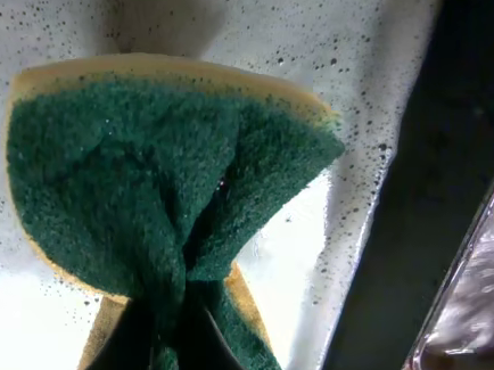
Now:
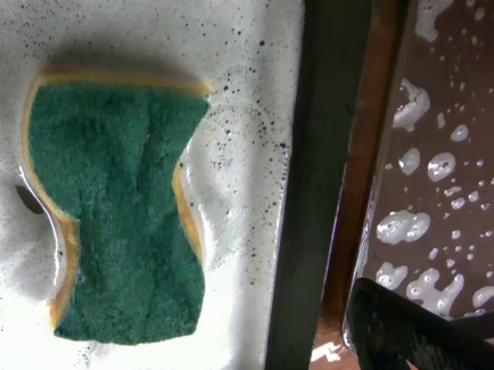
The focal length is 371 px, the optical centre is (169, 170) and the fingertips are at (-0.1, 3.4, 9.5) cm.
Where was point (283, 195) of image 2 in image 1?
[374, 205]
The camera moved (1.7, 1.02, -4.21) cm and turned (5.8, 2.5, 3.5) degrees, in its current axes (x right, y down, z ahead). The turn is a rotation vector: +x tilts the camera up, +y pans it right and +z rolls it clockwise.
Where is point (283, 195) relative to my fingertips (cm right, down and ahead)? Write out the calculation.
Same point in image 1: (374, 205)
Lens distortion: small
Corrected for the turn = (374, 205) rotated by (-5.8, -2.5, -3.5) degrees = (359, 230)
Disparity in x = 359 - 283 = 76 px
Pixels from centre = 359 - 169 = 190 px
Depth = (focal length × move right - pixels from centre × move ahead) / disparity = (371 × 1.7 - 190 × (-4.21)) / 76 = (630.7 - (-799.9)) / 76 = 1430.6 / 76 = 18.8 cm
Right of the camera = (x - centre x) × depth / focal length = (283 - 169) × 18.8 / 371 = 5.8 cm
Down from the camera = (y - centre y) × depth / focal length = (195 - 170) × 18.8 / 371 = 1.3 cm
Offset = (right, down, depth) - fingertips = (5.8, 1.3, 18.8) - (-0.1, 3.4, 9.5) = (5.9, -2.1, 9.3) cm
Would the fingertips close on that exact spot? no
